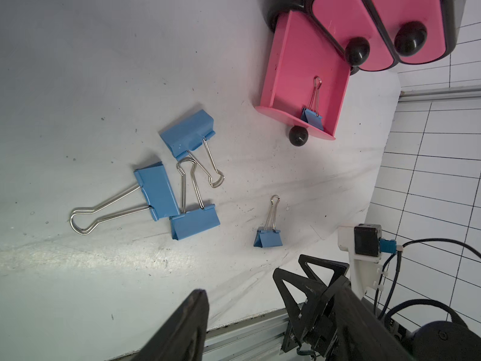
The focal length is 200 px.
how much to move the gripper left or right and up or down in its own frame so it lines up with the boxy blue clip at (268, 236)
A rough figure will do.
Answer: right 1 centimeter, down 14 centimeters
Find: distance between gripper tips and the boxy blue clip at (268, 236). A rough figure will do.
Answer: 25 centimeters
